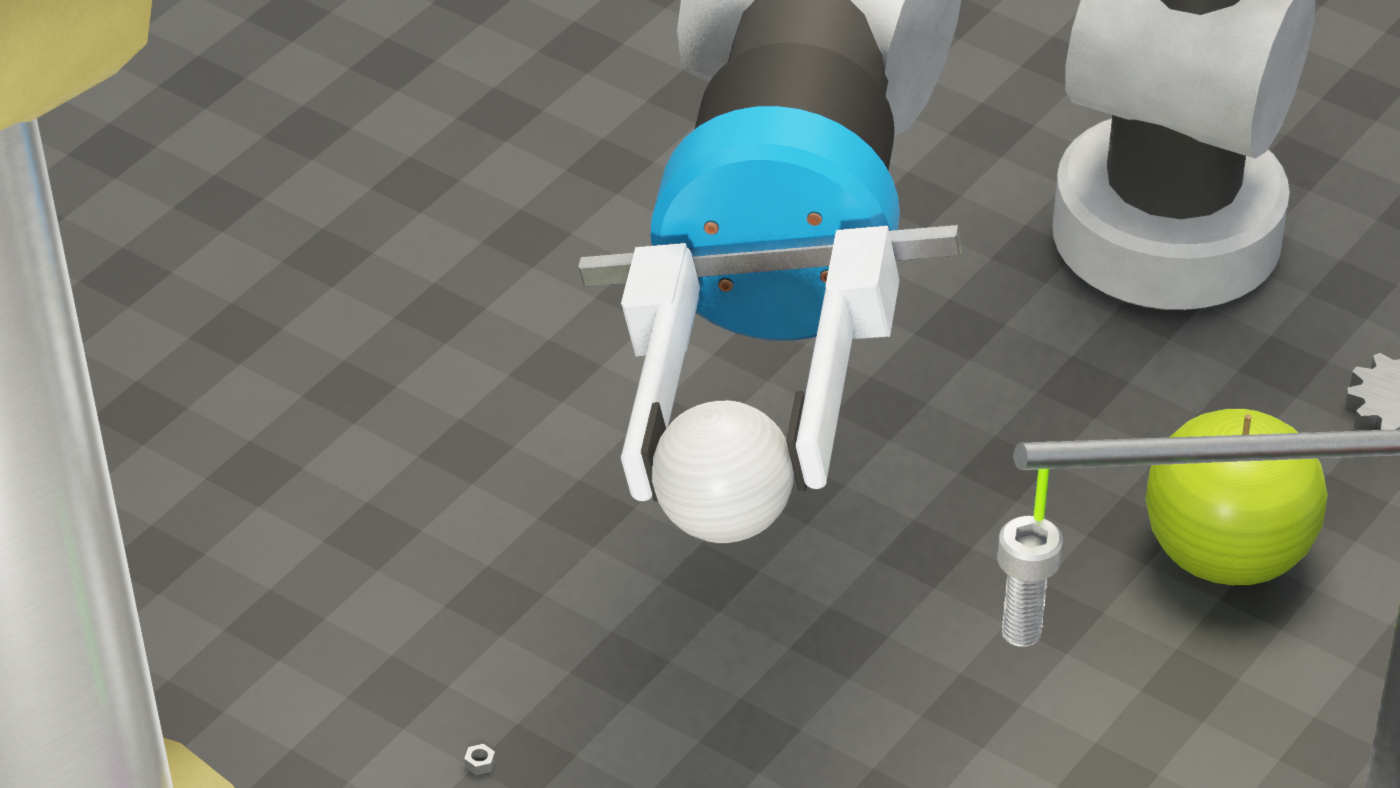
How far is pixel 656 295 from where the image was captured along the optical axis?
1.293 m

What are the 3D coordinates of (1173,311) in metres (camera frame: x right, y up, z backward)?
(0.191, 0.033, -1.652)

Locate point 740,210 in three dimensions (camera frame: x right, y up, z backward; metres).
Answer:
(0.013, 0.059, -1.310)

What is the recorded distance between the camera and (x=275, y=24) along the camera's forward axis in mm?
1782

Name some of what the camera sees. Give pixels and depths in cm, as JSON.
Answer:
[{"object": "ball", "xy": [722, 471], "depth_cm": 121.1}]

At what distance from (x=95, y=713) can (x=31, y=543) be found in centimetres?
6.2

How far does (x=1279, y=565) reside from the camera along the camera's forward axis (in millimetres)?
1510

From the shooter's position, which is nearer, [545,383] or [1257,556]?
[1257,556]

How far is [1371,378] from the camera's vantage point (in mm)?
1612

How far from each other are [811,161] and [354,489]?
33.7 centimetres

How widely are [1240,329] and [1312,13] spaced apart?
0.130 meters

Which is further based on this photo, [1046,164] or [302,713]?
[1046,164]

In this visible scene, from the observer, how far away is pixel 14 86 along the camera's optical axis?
37.47 inches

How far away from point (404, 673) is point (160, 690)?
0.089 metres

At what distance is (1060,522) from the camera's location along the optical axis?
1.561 meters

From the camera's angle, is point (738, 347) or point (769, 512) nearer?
point (769, 512)

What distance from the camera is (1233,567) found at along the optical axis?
1.507 m

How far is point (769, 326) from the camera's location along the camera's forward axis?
52.68 inches
